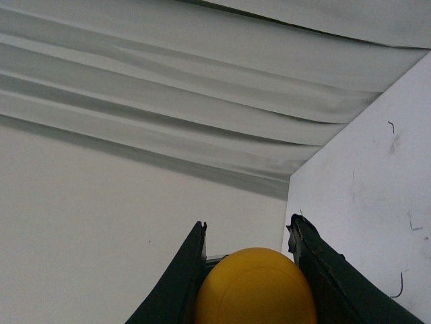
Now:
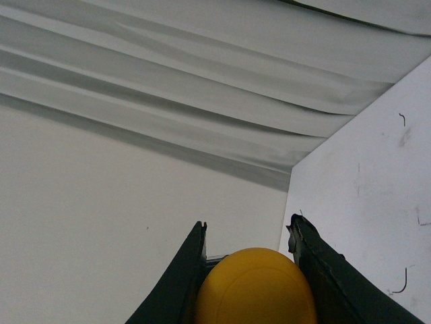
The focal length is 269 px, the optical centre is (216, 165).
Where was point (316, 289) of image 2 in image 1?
on the gripper
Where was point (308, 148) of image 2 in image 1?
[305, 157]
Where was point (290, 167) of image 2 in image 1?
[288, 175]
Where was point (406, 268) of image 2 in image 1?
[401, 272]
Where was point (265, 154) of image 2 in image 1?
[263, 163]
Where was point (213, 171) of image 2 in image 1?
[213, 182]
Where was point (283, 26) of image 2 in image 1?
[272, 44]
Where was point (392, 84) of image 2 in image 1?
[381, 92]
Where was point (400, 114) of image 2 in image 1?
[389, 122]
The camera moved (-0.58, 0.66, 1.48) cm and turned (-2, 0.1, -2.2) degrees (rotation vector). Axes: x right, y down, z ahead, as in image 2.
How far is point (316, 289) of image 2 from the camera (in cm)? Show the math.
Match in image 1: it moves with the camera, so can't triangulate
Depth ≈ 7.7 cm
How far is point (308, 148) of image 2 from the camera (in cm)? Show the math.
Match in image 1: (305, 157)
Lens distortion: small
With the camera's turn undone = (305, 157) rotated by (2, -0.1, 2.2) degrees = (305, 151)
Parallax in x = 305 - 308 = -3 px, too small to triangulate
Depth ≈ 79.9 cm
